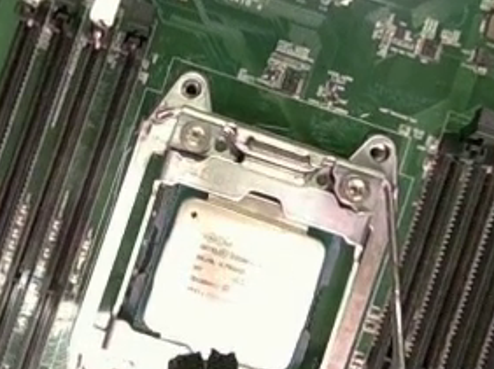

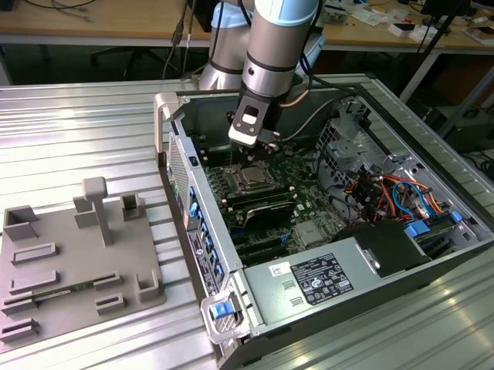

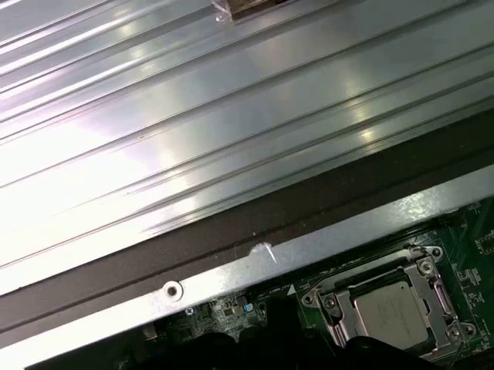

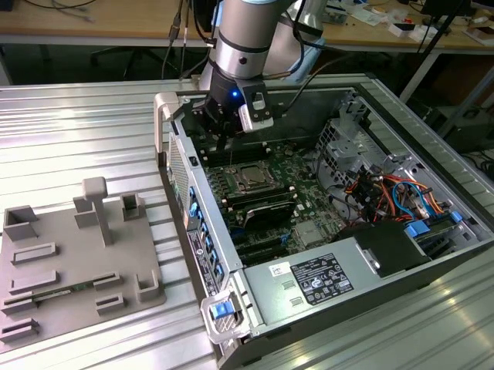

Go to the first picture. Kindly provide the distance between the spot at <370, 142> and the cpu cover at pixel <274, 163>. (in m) ~0.029 metres
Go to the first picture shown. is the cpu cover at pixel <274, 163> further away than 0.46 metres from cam no
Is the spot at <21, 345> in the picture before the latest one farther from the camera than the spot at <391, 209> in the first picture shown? no
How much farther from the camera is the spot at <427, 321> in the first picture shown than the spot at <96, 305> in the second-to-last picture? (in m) 0.135 metres
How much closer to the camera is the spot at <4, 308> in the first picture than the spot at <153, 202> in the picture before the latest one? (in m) 0.057 metres
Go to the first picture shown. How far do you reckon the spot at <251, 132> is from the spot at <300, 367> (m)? ~0.067 metres
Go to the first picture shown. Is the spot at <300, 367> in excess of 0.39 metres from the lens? no
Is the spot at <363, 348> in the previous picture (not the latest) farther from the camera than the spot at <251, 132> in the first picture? no
